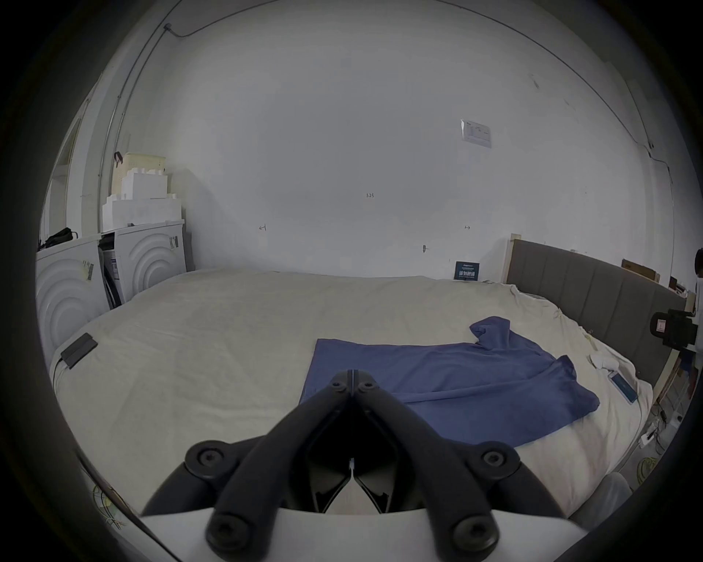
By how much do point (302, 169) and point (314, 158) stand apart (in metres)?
0.090

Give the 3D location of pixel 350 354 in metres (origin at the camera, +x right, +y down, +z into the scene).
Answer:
(-0.005, 0.171, 0.468)

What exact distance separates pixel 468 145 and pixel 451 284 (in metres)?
0.872

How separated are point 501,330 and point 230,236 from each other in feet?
4.914

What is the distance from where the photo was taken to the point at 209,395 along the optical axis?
29.6cm

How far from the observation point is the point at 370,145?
3.325ft

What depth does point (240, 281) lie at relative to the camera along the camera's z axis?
927 mm

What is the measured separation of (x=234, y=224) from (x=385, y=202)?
37.68 inches

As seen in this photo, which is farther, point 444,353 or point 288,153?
point 288,153

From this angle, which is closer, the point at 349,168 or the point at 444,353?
the point at 444,353

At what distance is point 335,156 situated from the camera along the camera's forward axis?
104.1 centimetres

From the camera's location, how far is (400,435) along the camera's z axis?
0.057 meters

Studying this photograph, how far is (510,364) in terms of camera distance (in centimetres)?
40.0

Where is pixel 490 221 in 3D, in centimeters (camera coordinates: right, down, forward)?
(87.6, -38.2, 109.2)

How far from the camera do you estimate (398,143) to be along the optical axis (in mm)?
1000

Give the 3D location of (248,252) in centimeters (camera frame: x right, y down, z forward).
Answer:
(-66.9, -19.0, 122.2)

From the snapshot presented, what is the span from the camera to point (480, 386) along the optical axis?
349 mm

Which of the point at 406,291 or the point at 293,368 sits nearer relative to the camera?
the point at 293,368

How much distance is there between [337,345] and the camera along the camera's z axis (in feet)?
1.631

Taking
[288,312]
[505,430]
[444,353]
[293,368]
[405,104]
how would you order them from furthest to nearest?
[405,104], [288,312], [444,353], [293,368], [505,430]

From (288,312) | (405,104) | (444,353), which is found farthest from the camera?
(405,104)

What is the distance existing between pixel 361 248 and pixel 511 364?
952 mm

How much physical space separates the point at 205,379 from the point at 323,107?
1392 mm
